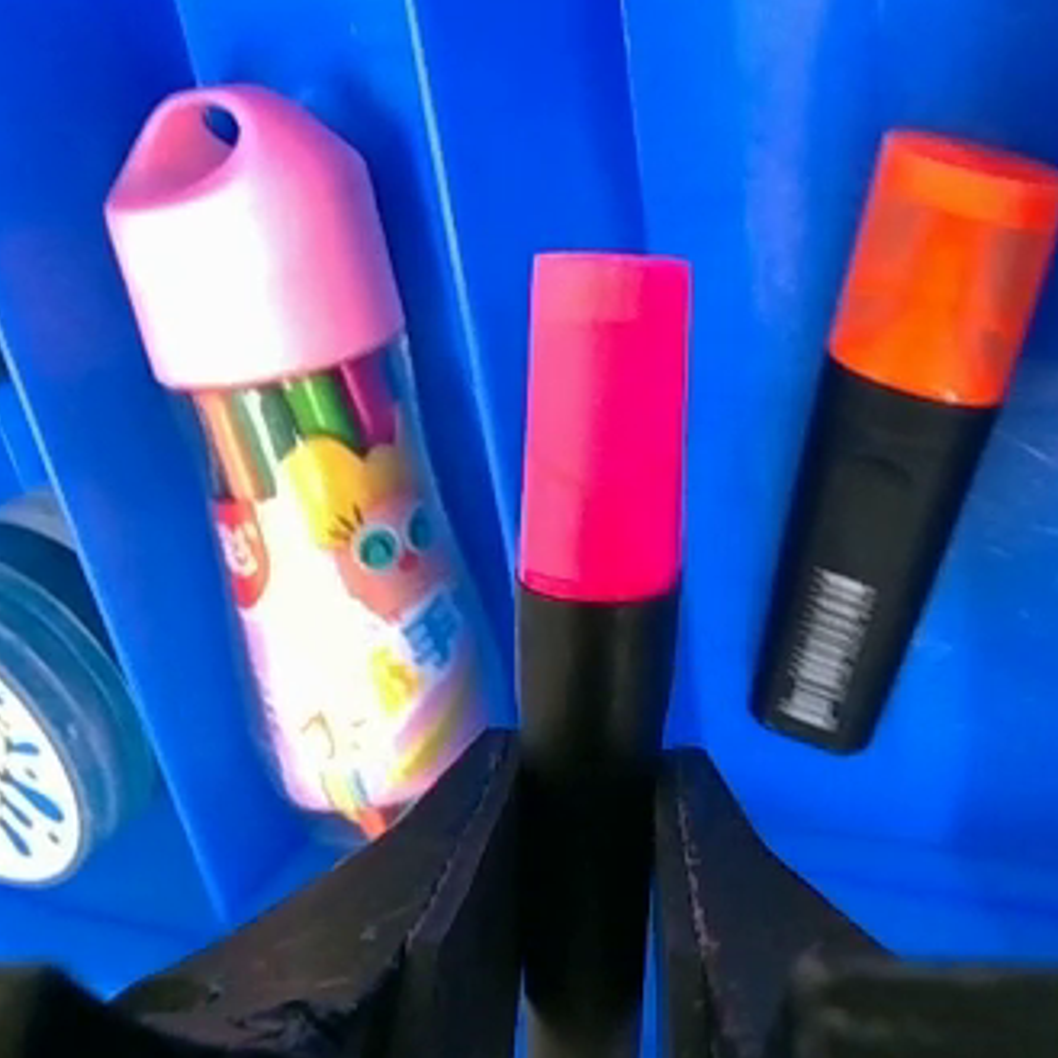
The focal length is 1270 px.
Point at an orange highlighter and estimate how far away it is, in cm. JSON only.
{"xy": [959, 220], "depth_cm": 16.9}
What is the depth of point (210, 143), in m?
0.196
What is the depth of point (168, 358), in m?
0.198
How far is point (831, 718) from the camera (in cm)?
22.3
